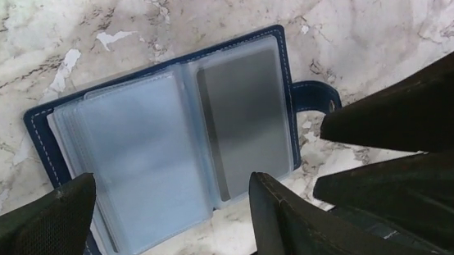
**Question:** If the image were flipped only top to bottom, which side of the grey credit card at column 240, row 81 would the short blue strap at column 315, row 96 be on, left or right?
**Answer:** Right

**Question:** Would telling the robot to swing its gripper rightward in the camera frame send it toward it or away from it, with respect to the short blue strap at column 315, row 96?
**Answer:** Toward it

